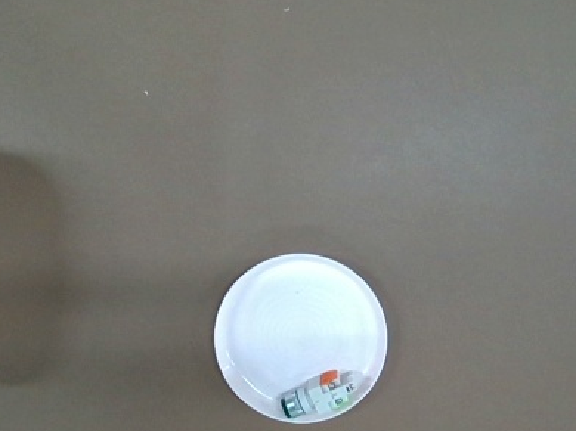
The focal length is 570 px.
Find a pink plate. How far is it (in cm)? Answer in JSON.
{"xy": [296, 318], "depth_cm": 62.0}
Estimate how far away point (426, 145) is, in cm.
59.3
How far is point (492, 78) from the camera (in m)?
0.58
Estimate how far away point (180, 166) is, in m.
0.60
